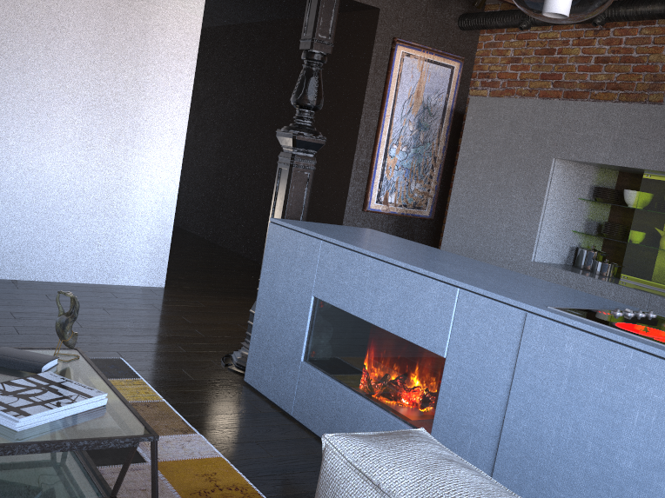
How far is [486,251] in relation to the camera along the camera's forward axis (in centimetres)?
570

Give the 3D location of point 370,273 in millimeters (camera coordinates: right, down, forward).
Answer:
(148, 96, 3030)

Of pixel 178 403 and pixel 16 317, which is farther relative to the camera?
pixel 16 317

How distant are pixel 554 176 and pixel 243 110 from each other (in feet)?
13.1

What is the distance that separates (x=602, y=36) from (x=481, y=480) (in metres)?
5.21

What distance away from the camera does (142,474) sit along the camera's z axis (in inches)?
103

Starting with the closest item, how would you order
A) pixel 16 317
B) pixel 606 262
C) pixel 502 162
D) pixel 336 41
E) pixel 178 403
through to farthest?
pixel 178 403 < pixel 16 317 < pixel 606 262 < pixel 502 162 < pixel 336 41

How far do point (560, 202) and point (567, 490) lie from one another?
11.4 feet

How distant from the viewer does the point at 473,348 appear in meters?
2.54

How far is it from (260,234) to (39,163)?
291cm

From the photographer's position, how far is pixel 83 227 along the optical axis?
5.38 meters

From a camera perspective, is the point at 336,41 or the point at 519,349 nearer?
the point at 519,349

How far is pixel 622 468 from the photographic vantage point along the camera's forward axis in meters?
2.04

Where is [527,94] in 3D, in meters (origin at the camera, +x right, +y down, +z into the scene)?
(1.62, -1.28, 6.43)

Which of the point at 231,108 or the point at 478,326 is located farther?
the point at 231,108

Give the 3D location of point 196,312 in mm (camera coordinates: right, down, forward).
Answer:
(-915, 427, 5164)

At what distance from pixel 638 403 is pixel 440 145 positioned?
5057 mm

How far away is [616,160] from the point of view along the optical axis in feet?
15.9

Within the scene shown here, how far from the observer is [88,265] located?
17.9 ft

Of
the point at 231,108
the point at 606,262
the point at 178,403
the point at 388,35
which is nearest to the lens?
the point at 178,403

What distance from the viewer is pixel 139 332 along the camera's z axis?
4427 mm

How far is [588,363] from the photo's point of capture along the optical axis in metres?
2.16

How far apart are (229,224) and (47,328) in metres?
4.24
